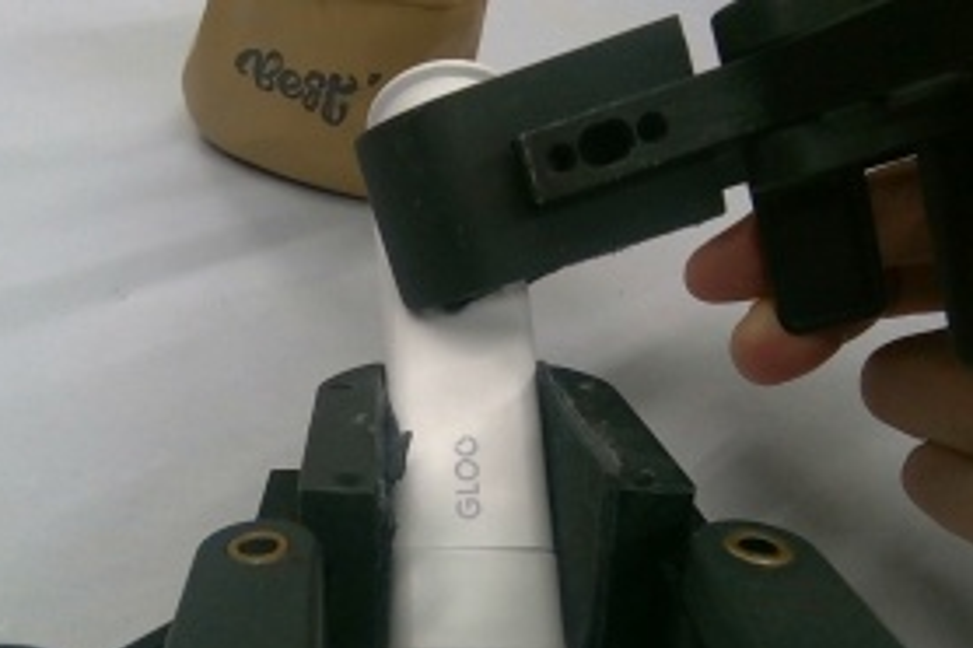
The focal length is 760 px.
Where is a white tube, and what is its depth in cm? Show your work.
Pixel: (477, 607)
Opposite edges: (405, 477), (545, 473)
Apparent span = sqrt((545 - 405)^2 + (477 - 473)^2) = 140 px
Actual span ≈ 1.6 cm
Depth = focal length * actual span / apparent span = 760 * 1.6 / 140 = 8.7 cm
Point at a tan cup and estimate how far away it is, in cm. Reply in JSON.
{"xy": [292, 61], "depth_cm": 19.5}
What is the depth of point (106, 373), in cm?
16.9
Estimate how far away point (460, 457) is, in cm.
8.7
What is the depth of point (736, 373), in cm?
21.0
